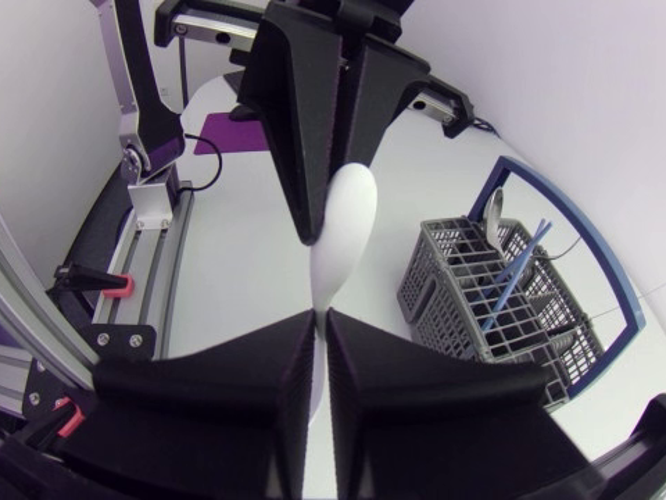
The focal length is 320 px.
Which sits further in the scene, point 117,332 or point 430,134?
point 430,134

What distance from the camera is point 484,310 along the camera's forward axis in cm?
24.8

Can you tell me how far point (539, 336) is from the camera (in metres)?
0.228

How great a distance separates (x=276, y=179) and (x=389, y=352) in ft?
1.753

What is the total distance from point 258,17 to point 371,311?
33.2 cm

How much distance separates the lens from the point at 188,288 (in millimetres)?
369

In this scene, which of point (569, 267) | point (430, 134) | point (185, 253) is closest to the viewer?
point (185, 253)

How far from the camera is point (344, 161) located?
0.316ft

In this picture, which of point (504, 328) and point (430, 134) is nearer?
point (504, 328)

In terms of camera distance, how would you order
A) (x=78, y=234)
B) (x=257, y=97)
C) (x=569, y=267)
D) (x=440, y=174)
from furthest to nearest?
(x=78, y=234) → (x=440, y=174) → (x=569, y=267) → (x=257, y=97)

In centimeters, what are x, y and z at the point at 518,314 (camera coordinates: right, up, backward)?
(16.8, -6.0, -24.7)

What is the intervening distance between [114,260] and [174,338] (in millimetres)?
152

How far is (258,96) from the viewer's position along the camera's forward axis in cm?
12.5

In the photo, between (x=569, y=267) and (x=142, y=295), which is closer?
(x=142, y=295)

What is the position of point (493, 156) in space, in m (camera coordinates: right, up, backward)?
(0.449, 0.255, -0.772)

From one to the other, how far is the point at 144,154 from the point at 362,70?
330 millimetres

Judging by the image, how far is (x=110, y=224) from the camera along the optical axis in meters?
1.416

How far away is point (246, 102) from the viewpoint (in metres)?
0.126

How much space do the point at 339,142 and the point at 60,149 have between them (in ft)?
5.659

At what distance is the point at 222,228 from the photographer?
1.490 feet

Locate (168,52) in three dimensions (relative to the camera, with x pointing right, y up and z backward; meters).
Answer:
(-1.398, 1.672, -2.030)

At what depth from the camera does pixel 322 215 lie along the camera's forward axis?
9.1cm

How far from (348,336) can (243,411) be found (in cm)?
4.0
